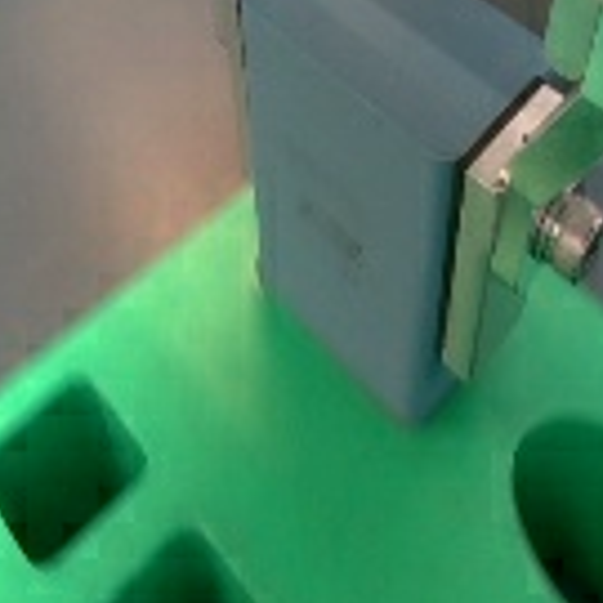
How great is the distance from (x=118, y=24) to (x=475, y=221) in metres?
0.235

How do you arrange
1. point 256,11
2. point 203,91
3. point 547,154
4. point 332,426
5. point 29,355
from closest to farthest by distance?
1. point 547,154
2. point 256,11
3. point 332,426
4. point 29,355
5. point 203,91

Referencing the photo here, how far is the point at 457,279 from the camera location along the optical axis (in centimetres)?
12.0

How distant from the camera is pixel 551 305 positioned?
0.165 m

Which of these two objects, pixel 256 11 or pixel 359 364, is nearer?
pixel 256 11

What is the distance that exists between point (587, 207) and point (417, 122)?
2.8 cm

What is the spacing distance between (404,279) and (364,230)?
0.010 m

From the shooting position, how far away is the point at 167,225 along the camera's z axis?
0.246 m

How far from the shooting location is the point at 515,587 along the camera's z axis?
0.128 meters

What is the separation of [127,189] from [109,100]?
41 millimetres

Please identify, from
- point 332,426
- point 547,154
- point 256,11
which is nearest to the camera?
point 547,154

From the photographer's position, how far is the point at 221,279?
16.8 centimetres

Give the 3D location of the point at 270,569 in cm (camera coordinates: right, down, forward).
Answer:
(-0.6, 3.8, 13.1)

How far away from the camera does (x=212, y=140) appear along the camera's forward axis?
0.269 meters

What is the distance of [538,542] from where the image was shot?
0.582 ft

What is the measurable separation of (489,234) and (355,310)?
0.038 metres

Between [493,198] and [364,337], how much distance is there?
4.4 cm

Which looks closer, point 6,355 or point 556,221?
point 556,221

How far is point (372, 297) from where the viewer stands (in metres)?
0.135

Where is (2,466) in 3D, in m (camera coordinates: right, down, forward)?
(-0.063, 0.027, 0.149)

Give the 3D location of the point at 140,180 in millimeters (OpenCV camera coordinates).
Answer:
(-58, -32, 258)

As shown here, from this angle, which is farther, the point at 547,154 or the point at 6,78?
the point at 6,78

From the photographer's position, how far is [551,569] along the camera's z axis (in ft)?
0.593
